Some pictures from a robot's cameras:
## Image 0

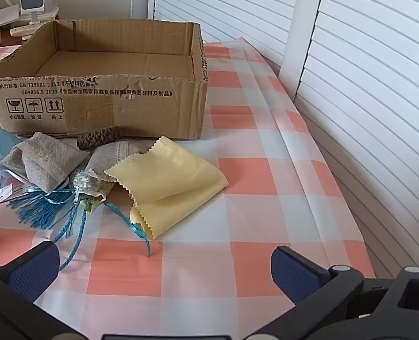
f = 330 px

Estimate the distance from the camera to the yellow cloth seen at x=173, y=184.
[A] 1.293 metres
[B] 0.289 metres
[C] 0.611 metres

[B]

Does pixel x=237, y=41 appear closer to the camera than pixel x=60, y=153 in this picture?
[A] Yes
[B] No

[B]

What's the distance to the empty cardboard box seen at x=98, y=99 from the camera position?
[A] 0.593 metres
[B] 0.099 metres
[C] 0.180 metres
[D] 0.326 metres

[D]

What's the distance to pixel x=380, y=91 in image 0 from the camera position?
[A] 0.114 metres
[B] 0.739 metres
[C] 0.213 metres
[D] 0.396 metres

[D]

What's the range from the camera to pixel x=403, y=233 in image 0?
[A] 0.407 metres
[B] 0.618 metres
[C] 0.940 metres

[A]

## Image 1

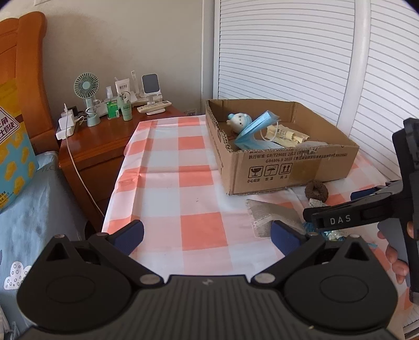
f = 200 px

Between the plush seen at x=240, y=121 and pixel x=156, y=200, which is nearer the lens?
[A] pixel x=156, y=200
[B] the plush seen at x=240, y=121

[A]

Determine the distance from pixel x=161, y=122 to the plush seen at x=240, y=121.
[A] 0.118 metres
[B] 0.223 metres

[B]

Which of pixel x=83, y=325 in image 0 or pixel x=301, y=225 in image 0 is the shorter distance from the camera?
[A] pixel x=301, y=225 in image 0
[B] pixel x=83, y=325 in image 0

[B]

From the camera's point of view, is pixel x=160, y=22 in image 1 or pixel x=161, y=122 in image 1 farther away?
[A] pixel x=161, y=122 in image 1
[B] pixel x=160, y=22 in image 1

[B]

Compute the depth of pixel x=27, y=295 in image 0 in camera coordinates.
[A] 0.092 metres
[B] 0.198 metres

[A]

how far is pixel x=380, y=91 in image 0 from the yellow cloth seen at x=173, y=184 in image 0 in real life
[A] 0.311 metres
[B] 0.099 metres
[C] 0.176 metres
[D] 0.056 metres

[A]

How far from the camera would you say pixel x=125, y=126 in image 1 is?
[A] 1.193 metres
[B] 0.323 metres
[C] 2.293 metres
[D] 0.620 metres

[D]

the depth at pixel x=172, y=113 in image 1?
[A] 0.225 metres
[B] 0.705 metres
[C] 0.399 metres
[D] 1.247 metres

[B]

